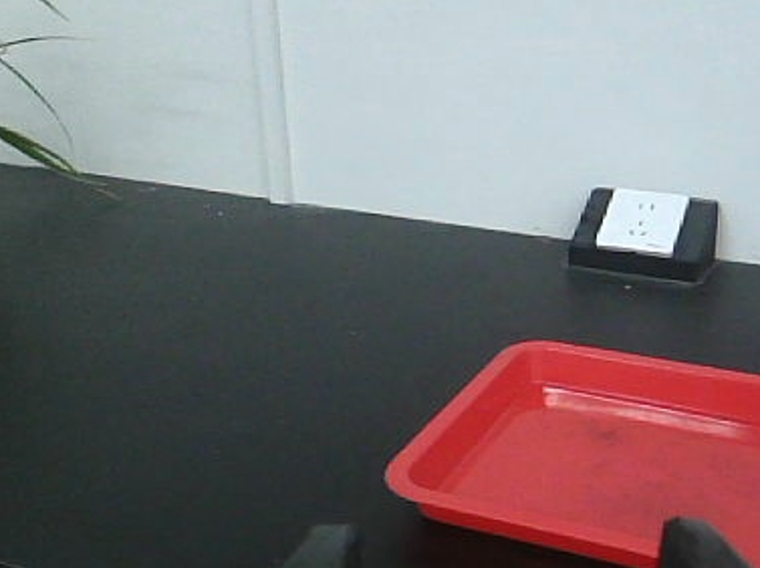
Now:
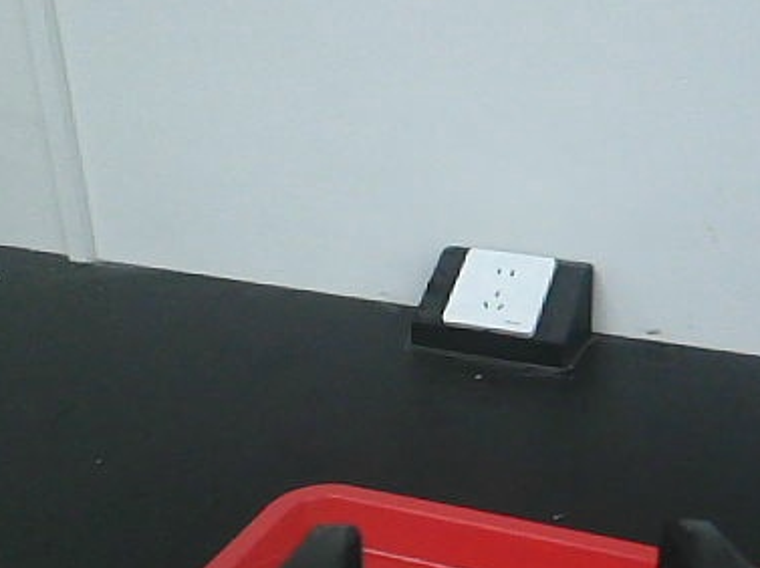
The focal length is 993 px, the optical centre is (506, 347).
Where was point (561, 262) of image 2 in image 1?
[692, 199]
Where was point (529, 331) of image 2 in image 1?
[668, 252]
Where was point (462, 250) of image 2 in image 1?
[608, 191]
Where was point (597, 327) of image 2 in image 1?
[720, 254]
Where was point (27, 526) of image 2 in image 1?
[316, 370]
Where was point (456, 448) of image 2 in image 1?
[622, 332]
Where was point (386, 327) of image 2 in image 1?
[545, 253]
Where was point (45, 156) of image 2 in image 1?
[255, 115]
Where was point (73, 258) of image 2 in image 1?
[274, 201]
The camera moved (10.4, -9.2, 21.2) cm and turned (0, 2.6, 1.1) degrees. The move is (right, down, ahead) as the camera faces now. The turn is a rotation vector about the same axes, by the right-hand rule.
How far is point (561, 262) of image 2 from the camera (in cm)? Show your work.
Match in image 1: (692, 199)
Lens distortion: small
Corrected for the turn = (692, 199) rotated by (0, -2.6, -1.1) degrees = (643, 197)
Shift in x = 643 − 561 = 82 px
Pixels from centre = 643 − 506 = 137 px
Depth = (focal length × move right − pixels from centre × move ahead) / shift = (993 × 10.4 − 137 × 21.2) / 82 = (10327.2 − 2904.4) / 82 = 7422.8 / 82 = 90.5 cm
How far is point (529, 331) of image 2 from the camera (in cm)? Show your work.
Match in image 1: (668, 252)
Lens distortion: small
Corrected for the turn = (668, 252) rotated by (0, -2.6, -1.1) degrees = (620, 250)
Shift in x = 620 − 529 = 91 px
Pixels from centre = 620 − 506 = 114 px
Depth = (focal length × move right − pixels from centre × move ahead) / shift = (993 × 10.4 − 114 × 21.2) / 91 = (10327.2 − 2416.8) / 91 = 7910.4 / 91 = 86.9 cm
